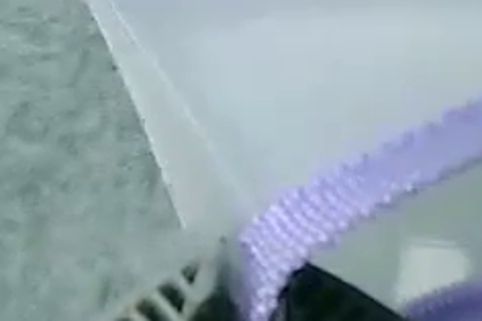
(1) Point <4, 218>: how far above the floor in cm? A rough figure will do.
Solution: about 0 cm
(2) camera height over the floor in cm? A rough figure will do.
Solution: about 26 cm
